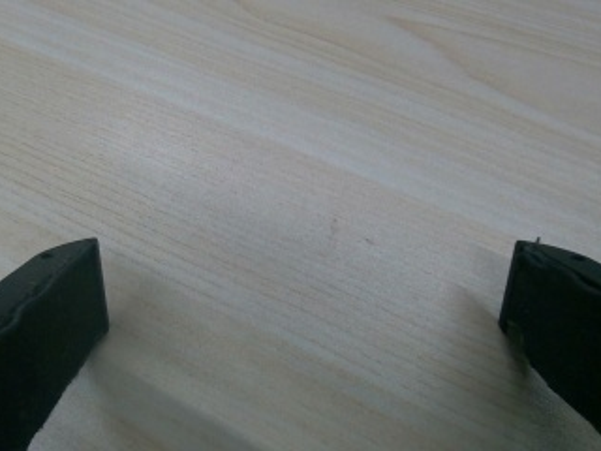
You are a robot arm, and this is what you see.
Question: Between the spot at x=389, y=433 and the spot at x=248, y=403, what's the distance?
(A) 3.2 cm
(B) 4.9 cm
Answer: A

Question: Taking depth into account, what's the distance between the spot at x=284, y=205 and the spot at x=399, y=164?
(A) 3.7 cm
(B) 2.5 cm
(C) 1.2 cm
(D) 1.7 cm
Answer: A

Question: Of the spot at x=205, y=233 and the spot at x=408, y=38, which has the smaller depth?
(A) the spot at x=205, y=233
(B) the spot at x=408, y=38
Answer: A

Question: is the spot at x=399, y=164 further away than 20 cm from cam
(A) Yes
(B) No
Answer: B

Question: Which one is deeper in the image, the spot at x=248, y=403 or the spot at x=284, y=205?
(A) the spot at x=248, y=403
(B) the spot at x=284, y=205
Answer: B

Question: What's the depth to the spot at x=70, y=162?
(A) 11.6 cm
(B) 24.3 cm
(C) 50.9 cm
Answer: A

Question: How far does the spot at x=389, y=433 lie from the point of view of this shot?
(A) 9.2 cm
(B) 4.7 cm
(C) 2.4 cm
(D) 17.9 cm
Answer: A

